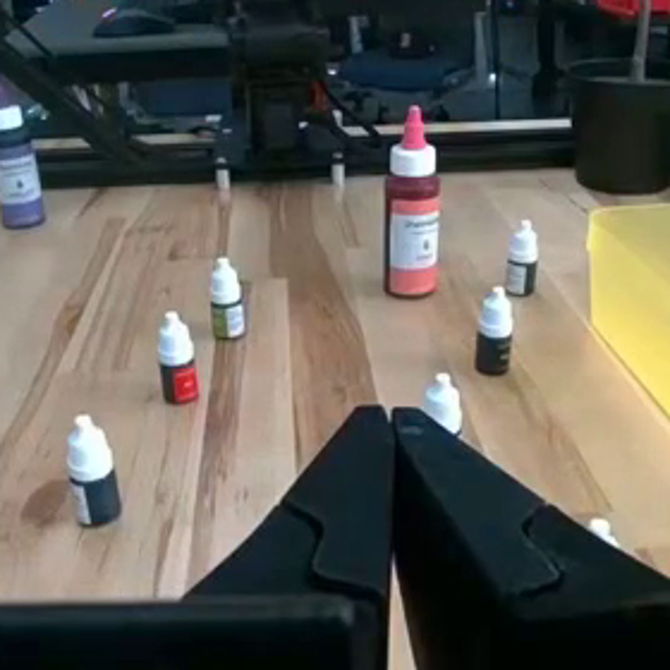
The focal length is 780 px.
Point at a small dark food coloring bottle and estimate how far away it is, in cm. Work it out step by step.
Position in the image: (94, 477)
Edges: (82, 415), (101, 525)
Size in the image = √((101 - 82)² + (525 - 415)²) = 112 px
Actual size ≈ 4.8 cm
Depth = focal length · actual size / size in the image = 780 · 4.8 / 112 = 33.4 cm
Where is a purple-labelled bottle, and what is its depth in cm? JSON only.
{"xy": [8, 137], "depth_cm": 61.1}
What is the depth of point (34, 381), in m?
0.431
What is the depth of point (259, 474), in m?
0.353
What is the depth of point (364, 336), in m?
0.462
